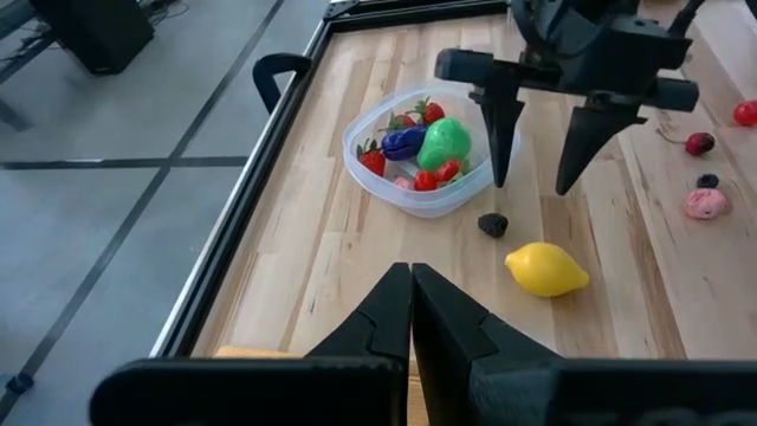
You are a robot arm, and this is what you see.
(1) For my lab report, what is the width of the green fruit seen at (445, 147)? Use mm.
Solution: About 55 mm.
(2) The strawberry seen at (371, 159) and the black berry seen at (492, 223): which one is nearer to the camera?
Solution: The black berry, by the look of it.
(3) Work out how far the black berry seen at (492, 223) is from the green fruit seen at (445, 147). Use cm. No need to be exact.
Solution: It comes to 10 cm.
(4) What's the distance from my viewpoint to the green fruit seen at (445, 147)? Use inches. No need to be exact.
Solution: Its depth is about 16 in.
